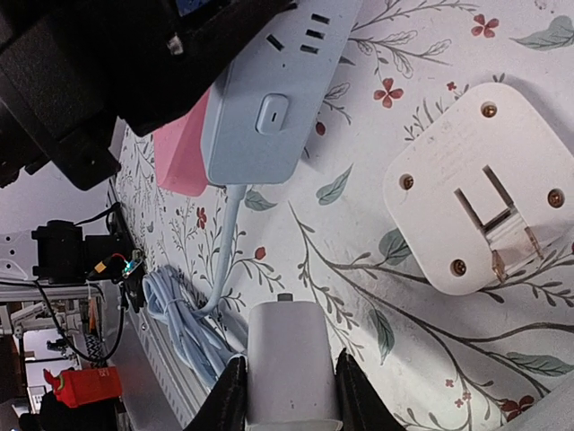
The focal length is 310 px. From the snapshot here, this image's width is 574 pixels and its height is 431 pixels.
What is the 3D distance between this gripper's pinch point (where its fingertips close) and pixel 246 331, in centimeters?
11.0

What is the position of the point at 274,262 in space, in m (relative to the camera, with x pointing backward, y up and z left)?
(-0.179, -0.029, 0.008)

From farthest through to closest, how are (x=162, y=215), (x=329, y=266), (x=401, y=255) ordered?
(x=162, y=215)
(x=329, y=266)
(x=401, y=255)

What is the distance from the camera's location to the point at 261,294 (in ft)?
0.617

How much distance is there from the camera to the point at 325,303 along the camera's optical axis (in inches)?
5.93

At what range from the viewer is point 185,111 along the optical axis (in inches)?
3.28

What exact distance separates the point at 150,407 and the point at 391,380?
17.78 inches

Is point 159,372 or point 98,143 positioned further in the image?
point 159,372

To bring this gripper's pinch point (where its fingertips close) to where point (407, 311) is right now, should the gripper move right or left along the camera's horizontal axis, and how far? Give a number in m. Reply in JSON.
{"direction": "right", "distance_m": 0.049}

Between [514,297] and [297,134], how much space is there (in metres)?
0.109

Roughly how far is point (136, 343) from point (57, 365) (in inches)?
141.25

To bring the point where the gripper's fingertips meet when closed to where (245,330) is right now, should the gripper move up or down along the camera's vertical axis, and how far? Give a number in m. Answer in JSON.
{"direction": "down", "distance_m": 0.028}

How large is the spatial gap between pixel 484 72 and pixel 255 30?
0.288 ft

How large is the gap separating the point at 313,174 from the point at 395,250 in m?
0.060

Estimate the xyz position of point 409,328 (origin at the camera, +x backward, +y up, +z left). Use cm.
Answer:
(-11.7, -4.9, -5.1)

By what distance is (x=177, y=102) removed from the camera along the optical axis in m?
0.080

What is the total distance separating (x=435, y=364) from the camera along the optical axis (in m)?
0.106

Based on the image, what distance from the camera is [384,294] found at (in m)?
0.127

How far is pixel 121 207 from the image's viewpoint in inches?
18.24

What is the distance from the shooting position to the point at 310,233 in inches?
6.27

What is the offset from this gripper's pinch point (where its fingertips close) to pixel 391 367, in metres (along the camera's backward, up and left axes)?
(-0.028, -0.017, -0.045)

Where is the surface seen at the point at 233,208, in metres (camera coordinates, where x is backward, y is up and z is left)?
(-0.174, 0.003, 0.032)

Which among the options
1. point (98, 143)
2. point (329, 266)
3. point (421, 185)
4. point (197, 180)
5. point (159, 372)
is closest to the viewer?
point (98, 143)

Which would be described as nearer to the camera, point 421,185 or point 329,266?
point 421,185

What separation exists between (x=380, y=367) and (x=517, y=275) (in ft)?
0.243

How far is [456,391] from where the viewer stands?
9.8cm

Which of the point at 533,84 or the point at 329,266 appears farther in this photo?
the point at 329,266
